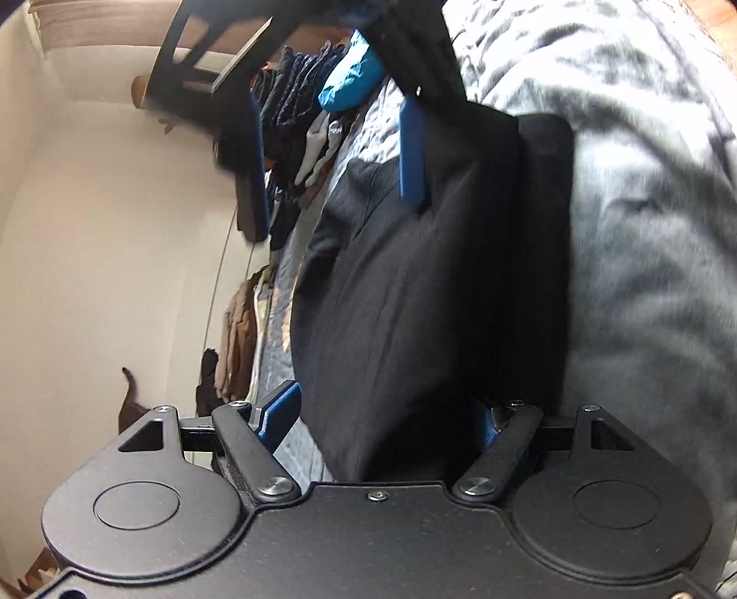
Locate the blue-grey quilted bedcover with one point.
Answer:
(363,124)

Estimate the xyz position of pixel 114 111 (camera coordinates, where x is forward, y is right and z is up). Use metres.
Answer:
(1.560, -1.801, 1.334)

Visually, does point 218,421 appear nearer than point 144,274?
Yes

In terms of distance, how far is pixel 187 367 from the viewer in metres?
1.582

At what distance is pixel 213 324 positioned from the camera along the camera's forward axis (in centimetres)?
165.2

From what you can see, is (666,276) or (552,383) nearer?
(666,276)

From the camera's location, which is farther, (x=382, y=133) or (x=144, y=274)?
(x=144, y=274)

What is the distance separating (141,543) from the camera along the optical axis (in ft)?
0.122

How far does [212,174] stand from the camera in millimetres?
1777

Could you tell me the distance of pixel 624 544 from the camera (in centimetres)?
3.6

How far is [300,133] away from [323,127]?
7.1 centimetres

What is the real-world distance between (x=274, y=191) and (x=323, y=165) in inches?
19.53

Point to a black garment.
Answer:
[414,300]

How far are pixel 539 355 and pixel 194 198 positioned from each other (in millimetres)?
2054

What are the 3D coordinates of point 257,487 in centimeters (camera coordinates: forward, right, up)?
(6.0, -2.4, -3.7)

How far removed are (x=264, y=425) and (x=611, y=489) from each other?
9.9 cm

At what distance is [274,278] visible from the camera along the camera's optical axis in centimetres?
142.3

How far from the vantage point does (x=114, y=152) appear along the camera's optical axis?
1.557 metres

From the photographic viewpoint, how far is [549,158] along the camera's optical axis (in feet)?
0.429
